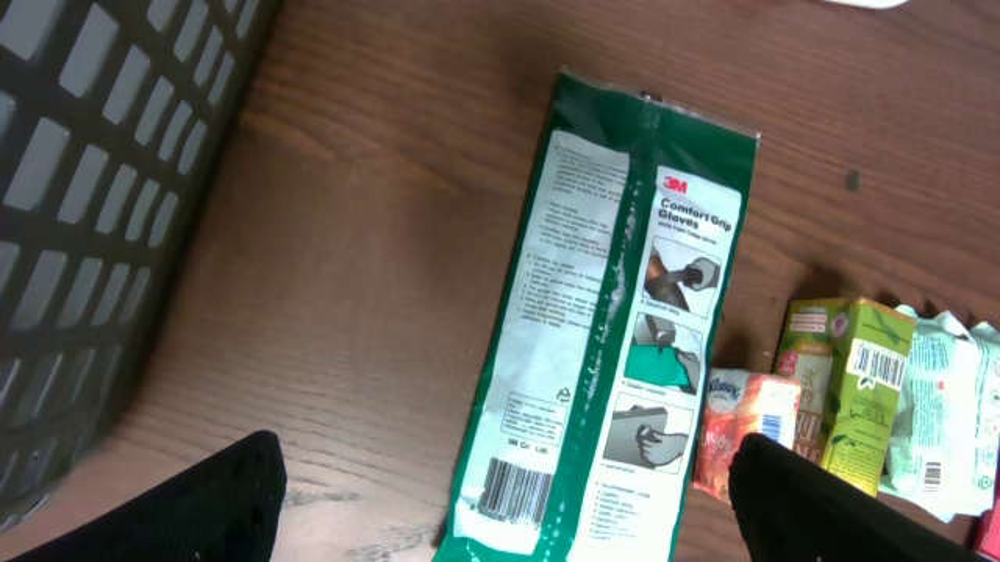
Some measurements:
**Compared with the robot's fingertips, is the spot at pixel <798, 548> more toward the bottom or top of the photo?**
The spot at pixel <798, 548> is nearer the bottom of the photo than the robot's fingertips.

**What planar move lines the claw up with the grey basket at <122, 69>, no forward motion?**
You'd go 125 mm left and 62 mm up.

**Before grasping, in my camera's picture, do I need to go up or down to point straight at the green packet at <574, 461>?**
Down, in its own frame.

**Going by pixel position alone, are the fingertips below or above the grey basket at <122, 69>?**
In the image, the fingertips are below the grey basket at <122, 69>.

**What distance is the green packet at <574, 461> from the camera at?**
Approximately 284 mm.

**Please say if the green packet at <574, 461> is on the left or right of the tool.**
Right!

